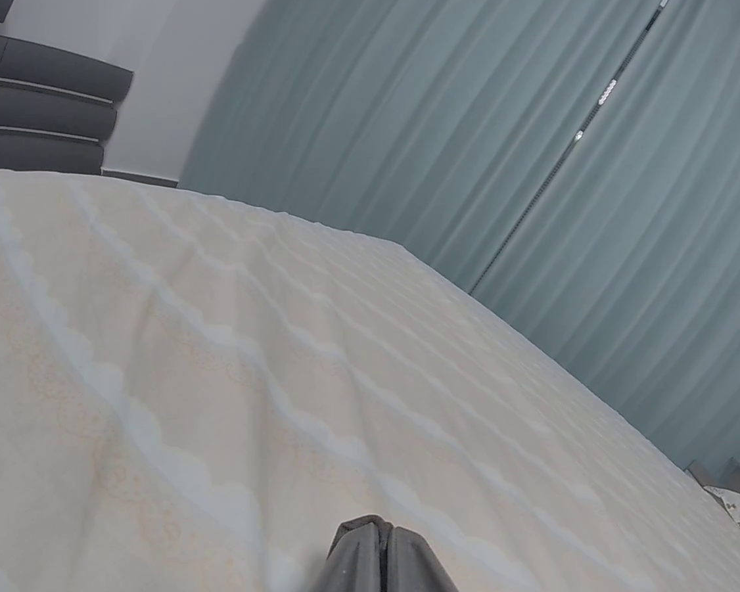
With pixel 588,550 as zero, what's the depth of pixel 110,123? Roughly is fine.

1098 millimeters.

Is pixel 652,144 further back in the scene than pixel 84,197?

Yes.

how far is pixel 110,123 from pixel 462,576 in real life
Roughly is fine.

1913 millimeters.

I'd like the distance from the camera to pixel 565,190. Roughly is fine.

1149 millimeters.

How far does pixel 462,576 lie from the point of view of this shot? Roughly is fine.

117 millimeters.

